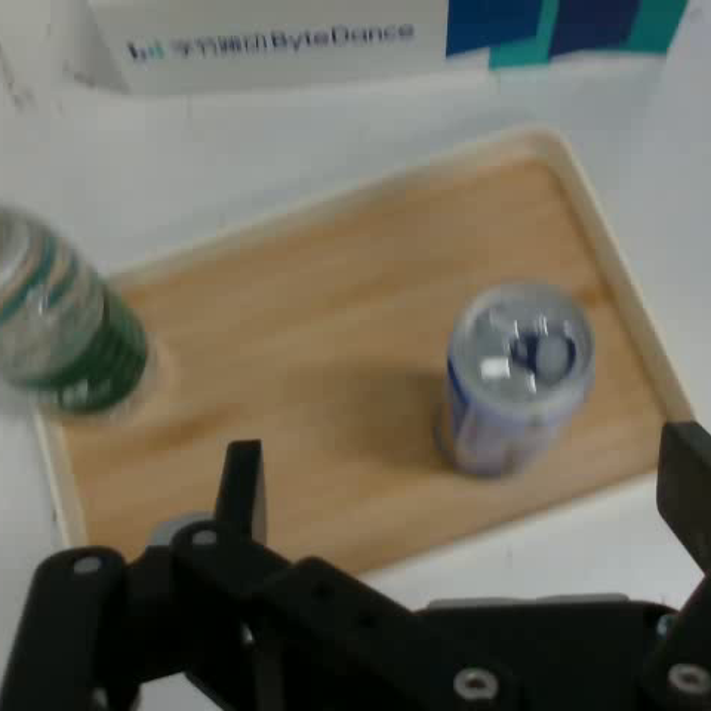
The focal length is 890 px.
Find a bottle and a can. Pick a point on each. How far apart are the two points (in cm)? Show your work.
Bottle: pixel (22, 305), depth ≈ 33.1 cm
Can: pixel (511, 376), depth ≈ 31.6 cm
Gap across the image ≈ 17.8 cm
Depth gap = 33.1 − 31.6 = 1.5 cm
Total distance = √(gap across the image² + depth gap²) = √(17.8² + 1.5²) = 17.9 cm
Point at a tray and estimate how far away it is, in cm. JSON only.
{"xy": [326, 342], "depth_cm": 44.9}
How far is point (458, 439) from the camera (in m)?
0.379
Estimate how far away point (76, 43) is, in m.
0.526
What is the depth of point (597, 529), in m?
0.408
